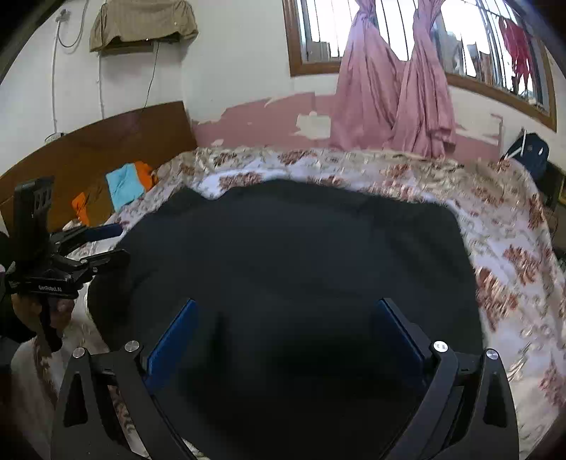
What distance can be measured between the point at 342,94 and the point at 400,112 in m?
0.314

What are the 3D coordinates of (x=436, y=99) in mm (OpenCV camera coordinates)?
(732, -673, 689)

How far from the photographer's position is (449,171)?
71.5 cm

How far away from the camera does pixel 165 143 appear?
121.6 cm

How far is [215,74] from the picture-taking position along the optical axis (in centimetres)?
113.1

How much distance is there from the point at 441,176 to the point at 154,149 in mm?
1573

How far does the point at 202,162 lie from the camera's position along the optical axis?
1.188 metres

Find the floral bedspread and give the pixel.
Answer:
(513,255)

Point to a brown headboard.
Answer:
[106,142]

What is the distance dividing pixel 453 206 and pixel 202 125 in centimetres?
164.6

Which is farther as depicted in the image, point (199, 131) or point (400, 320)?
point (199, 131)

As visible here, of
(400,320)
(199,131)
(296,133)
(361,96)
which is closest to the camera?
(400,320)

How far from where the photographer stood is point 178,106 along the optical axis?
4.093 feet

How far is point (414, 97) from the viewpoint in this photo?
741 mm

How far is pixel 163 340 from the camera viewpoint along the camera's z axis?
0.072 metres

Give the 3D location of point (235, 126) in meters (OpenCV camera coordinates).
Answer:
(-0.338, -0.776, 1.325)

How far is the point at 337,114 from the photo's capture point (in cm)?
100.6

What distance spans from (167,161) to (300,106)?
0.923 meters

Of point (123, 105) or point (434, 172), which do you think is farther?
point (123, 105)
